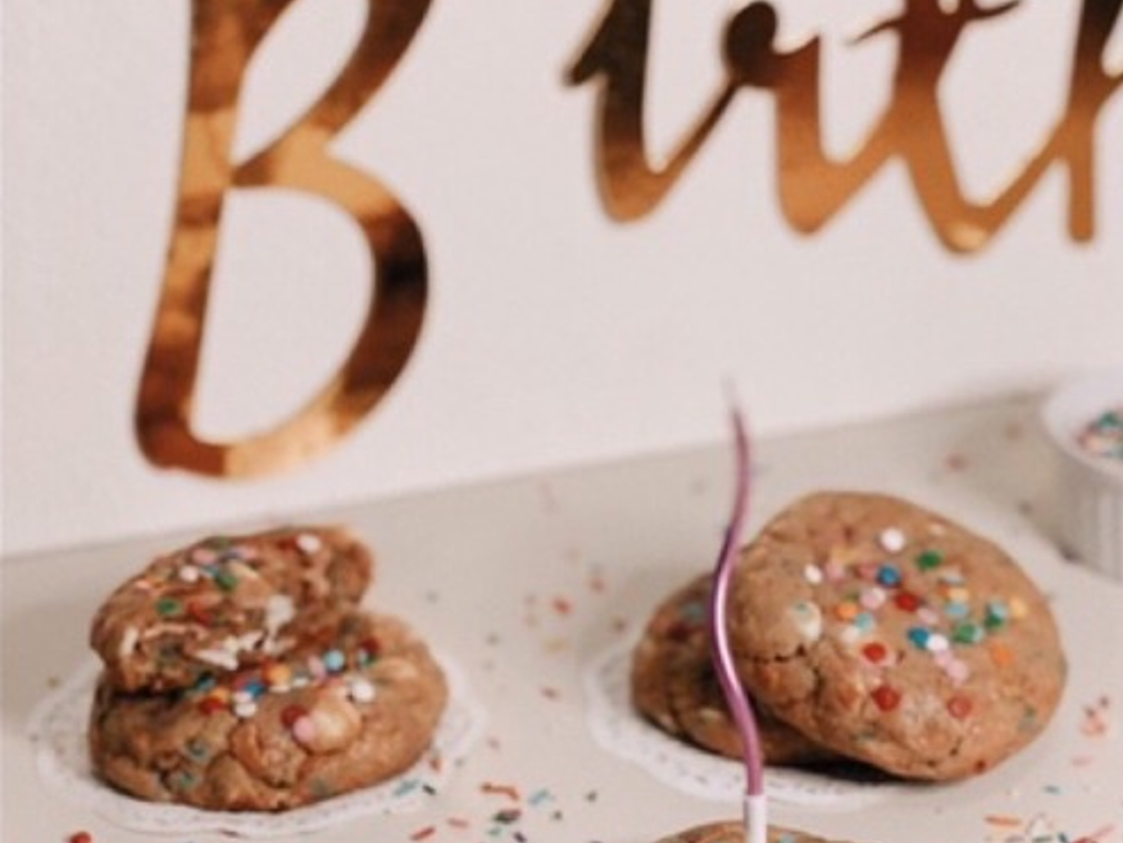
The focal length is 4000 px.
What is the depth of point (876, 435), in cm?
120.6
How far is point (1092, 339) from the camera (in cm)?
124.4
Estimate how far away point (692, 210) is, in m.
1.160
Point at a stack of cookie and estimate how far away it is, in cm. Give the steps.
Position in the image: (864, 644)
Edges: (637, 644), (1060, 644)
Size in pixels = 1060 − 637 = 423 px
Real size ≈ 10.6 cm
Distance from the camera = focal length × real size / size in pixels = 4000 × 10.6 / 423 = 100.2 cm
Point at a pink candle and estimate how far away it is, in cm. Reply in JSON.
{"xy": [730, 671], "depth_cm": 90.2}
